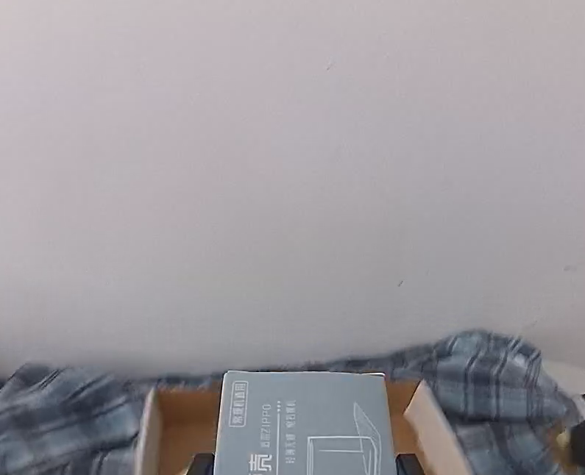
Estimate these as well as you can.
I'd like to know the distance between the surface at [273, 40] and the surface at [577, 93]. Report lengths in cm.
32
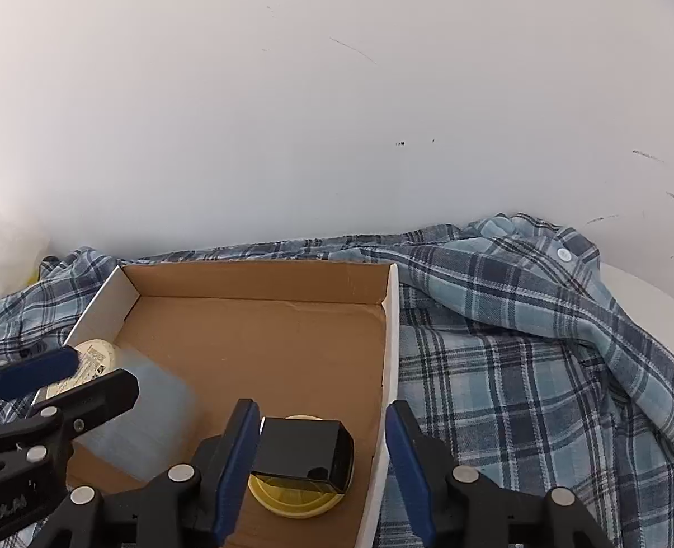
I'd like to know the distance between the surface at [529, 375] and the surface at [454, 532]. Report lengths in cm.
17
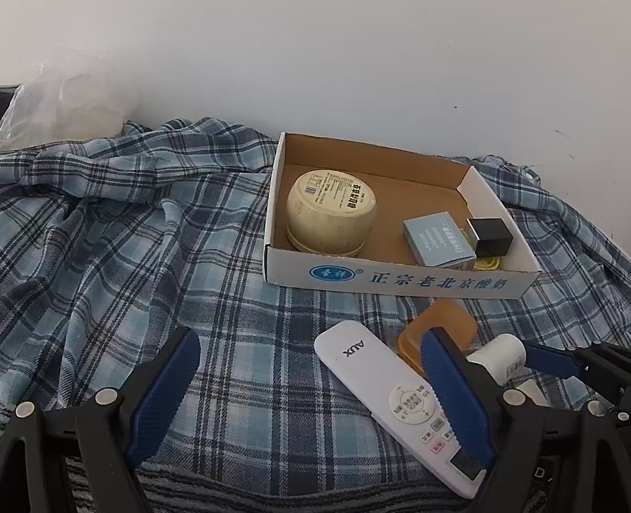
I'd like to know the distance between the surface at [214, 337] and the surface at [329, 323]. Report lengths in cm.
8
